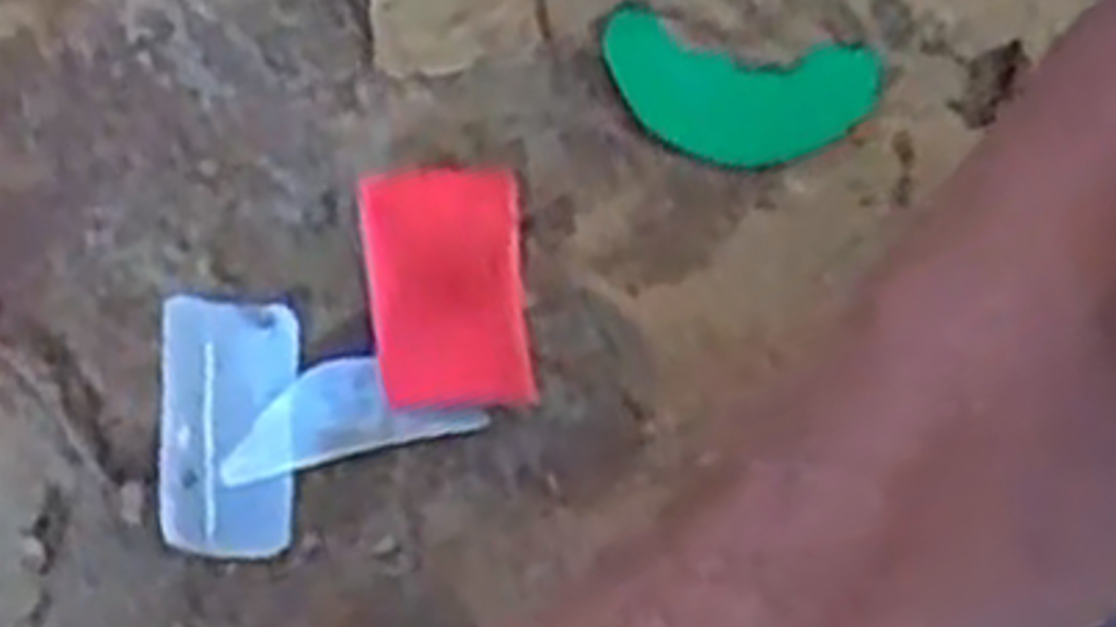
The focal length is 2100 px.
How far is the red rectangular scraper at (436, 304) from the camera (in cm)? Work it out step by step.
Edge pixels: (436, 168), (457, 411)
True size ~ 7.3 cm
Size in pixels = sqrt((457 - 436)**2 + (411 - 168)**2) = 244 px
Distance from the camera = focal length * true size / size in pixels = 2100 * 7.3 / 244 = 62.8 cm
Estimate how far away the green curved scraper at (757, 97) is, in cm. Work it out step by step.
Edge pixels: (599, 58), (879, 104)
True size ~ 8.8 cm
Size in pixels = sqrt((879 - 599)**2 + (104 - 58)**2) = 284 px
Distance from the camera = focal length * true size / size in pixels = 2100 * 8.8 / 284 = 65.1 cm
